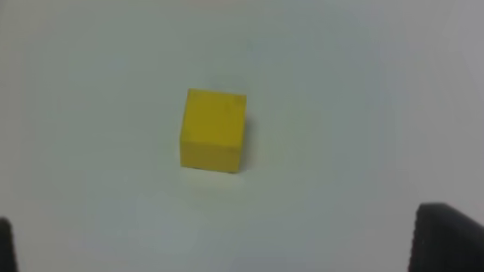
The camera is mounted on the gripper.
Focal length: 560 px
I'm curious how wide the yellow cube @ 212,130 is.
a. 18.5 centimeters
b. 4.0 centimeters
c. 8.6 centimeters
b.
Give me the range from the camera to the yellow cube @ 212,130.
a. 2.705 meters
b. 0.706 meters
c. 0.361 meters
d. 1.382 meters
c.
